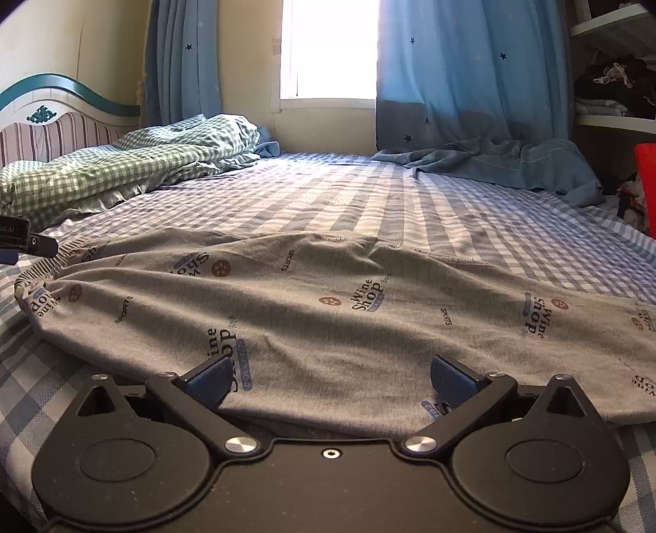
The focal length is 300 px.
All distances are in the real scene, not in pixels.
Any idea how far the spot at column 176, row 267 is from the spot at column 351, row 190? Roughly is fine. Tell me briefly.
Around 45 cm, point to point.
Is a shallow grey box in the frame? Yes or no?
no
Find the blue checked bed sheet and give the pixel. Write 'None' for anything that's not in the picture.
column 369, row 197
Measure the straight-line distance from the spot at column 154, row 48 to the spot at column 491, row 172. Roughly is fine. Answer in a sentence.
My estimate is 175 cm.
